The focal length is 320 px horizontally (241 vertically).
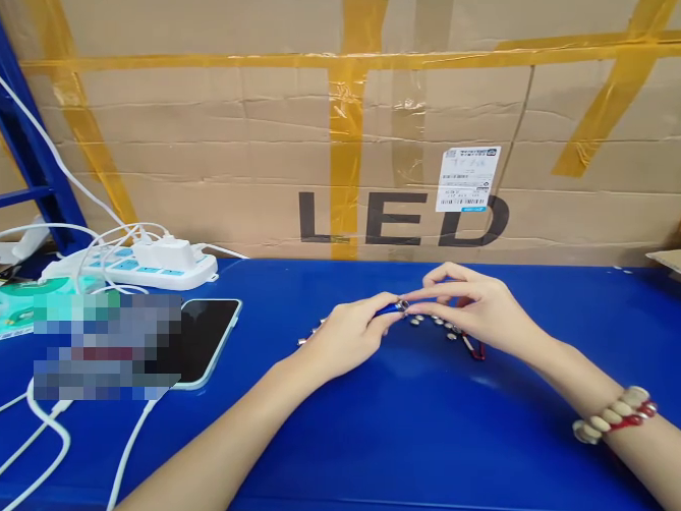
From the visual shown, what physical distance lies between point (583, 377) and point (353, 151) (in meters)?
0.397

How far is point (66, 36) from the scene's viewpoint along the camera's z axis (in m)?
0.346

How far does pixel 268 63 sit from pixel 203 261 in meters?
0.383

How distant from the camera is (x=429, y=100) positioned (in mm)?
396

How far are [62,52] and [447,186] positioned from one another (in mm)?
575

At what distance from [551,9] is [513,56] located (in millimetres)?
80

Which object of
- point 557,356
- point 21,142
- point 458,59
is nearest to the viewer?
point 557,356

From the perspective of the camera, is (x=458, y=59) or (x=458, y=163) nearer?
(x=458, y=59)

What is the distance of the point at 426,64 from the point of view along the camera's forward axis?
0.372m

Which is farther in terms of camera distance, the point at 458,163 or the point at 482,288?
the point at 458,163

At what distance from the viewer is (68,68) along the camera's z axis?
36.7cm

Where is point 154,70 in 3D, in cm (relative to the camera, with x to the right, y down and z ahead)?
(-24.6, -32.2, 37.3)

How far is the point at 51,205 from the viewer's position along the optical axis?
0.485 meters

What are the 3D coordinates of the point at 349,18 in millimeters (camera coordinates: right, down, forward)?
(13, -385, 351)

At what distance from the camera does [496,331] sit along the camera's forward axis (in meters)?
0.288

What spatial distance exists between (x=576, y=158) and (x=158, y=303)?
613 mm

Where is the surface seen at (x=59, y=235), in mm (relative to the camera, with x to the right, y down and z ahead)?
(-488, -45, 527)

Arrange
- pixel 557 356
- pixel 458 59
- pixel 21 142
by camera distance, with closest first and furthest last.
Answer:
pixel 557 356 → pixel 458 59 → pixel 21 142

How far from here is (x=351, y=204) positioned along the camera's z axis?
50.8 cm

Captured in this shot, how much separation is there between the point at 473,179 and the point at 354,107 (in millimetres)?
221

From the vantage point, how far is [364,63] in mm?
374

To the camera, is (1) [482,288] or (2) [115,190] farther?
(2) [115,190]

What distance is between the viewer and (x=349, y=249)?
1.853 ft
